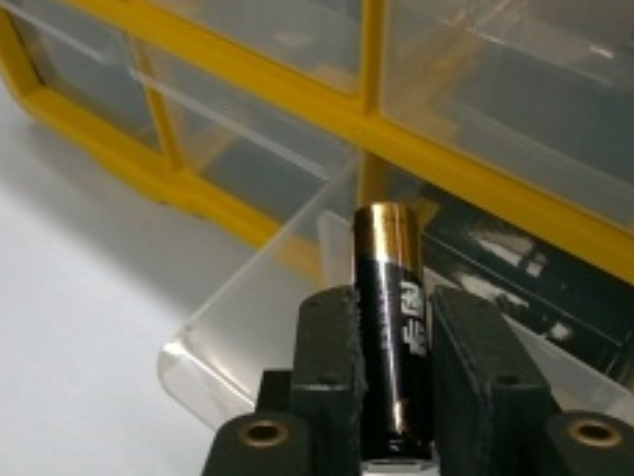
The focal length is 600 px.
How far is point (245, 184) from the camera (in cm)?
29.5
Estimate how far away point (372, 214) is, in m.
0.099
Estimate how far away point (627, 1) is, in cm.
13.0
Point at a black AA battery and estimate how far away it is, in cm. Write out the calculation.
Location: (386, 247)
Endpoints: (388, 202), (398, 468)
Span in the image = √((398 − 388)² + (468 − 202)²) = 266 px
Physical span ≈ 4.2 cm
Distance = focal length × physical span ÷ span in the image = 600 × 4.2 ÷ 266 = 9.5 cm
